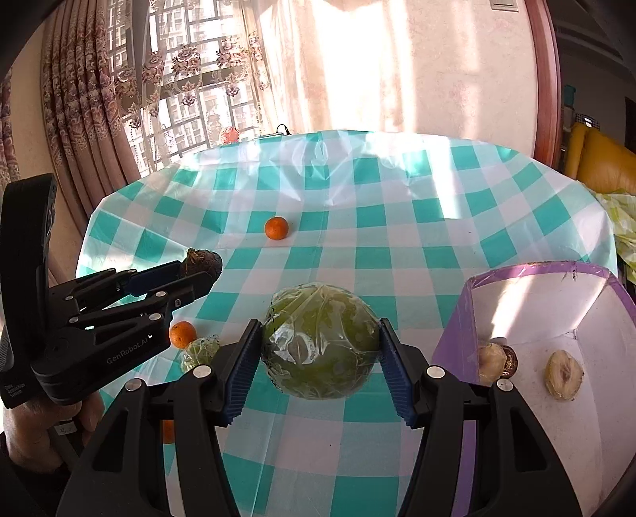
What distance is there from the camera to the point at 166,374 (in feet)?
0.81

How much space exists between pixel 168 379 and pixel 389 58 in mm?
1095

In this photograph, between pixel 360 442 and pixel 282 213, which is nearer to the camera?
pixel 360 442

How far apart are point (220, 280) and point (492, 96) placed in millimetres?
834

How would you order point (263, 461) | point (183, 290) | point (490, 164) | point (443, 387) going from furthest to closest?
point (490, 164)
point (263, 461)
point (183, 290)
point (443, 387)

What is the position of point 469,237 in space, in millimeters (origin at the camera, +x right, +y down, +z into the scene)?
(264, -47, 373)

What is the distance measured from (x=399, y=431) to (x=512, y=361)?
140 millimetres

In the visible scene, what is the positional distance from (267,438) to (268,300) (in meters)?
0.19

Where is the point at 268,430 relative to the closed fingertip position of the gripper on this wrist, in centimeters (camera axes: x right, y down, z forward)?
(-5.1, 12.6, 6.6)

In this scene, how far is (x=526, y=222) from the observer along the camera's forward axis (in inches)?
10.81

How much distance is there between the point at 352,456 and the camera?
168 mm

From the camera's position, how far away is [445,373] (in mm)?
72

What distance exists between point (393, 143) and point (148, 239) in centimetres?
53.4

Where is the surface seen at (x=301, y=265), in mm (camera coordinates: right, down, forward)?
(-29, 3, 388)

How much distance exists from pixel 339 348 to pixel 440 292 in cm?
26.6

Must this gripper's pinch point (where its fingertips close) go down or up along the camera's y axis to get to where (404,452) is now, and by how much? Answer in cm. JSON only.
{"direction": "down", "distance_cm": 13.3}

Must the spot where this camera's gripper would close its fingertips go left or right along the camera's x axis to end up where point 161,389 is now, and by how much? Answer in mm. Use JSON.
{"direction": "left", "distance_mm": 58}

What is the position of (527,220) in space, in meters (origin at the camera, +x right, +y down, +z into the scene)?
(0.321, -0.067, 0.273)

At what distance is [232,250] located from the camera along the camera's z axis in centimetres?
44.9

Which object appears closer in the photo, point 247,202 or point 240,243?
point 240,243

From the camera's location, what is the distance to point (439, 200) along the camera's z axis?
0.43 metres

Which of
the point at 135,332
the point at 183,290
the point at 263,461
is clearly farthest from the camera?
the point at 263,461

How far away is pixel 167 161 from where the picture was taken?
1013 millimetres

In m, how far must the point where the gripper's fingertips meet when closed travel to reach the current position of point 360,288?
0.21

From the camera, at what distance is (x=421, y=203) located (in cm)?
43.6

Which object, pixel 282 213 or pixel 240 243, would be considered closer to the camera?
pixel 240 243

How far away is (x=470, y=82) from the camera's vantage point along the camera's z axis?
475 millimetres
